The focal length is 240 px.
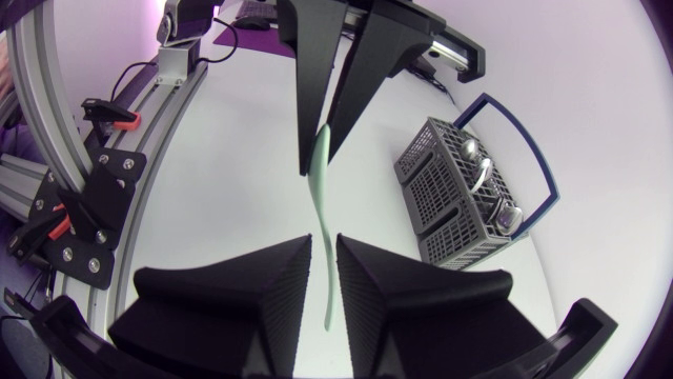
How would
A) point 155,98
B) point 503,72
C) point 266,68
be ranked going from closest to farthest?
1. point 155,98
2. point 266,68
3. point 503,72

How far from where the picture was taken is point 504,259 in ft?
1.284

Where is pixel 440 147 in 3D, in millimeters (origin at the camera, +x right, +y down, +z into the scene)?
(163, -43, 316)

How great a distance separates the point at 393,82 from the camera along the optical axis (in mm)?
734

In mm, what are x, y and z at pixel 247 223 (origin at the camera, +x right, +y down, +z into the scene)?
(-92, 54, 265)

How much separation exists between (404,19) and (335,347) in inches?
11.05

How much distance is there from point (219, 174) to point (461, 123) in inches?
15.33

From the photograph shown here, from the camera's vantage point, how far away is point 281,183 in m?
0.319

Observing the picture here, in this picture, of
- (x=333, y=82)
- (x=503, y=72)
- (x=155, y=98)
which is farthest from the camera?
(x=503, y=72)

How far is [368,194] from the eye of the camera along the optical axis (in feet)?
1.198

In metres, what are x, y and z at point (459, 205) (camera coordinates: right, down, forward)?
(0.168, 0.036, 0.271)

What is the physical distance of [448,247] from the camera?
0.911 ft

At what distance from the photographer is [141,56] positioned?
4.152 ft

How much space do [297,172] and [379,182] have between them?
0.139 metres

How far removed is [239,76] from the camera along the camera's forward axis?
0.447 m

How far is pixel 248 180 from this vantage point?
0.994 ft

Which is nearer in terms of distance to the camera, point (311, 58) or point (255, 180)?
point (311, 58)

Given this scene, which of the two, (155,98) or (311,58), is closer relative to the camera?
(311,58)

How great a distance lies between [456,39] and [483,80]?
2.912 feet

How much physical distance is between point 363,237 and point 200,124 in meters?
0.295

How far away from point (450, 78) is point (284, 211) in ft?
3.285

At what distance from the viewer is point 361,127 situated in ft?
1.557

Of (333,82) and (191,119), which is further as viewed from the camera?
(333,82)
